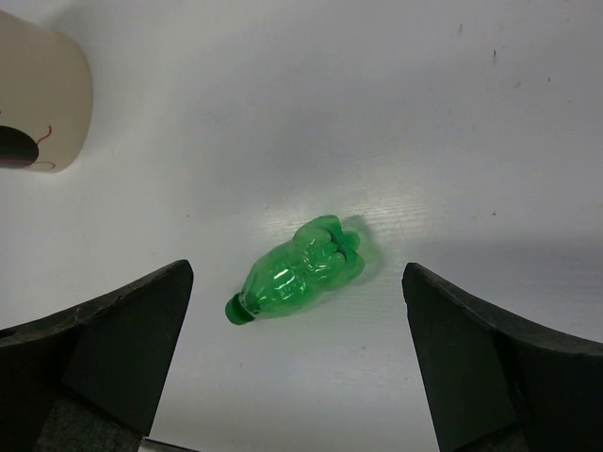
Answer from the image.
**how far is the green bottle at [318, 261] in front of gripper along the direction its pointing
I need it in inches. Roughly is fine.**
3

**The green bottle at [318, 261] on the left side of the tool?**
Nope.

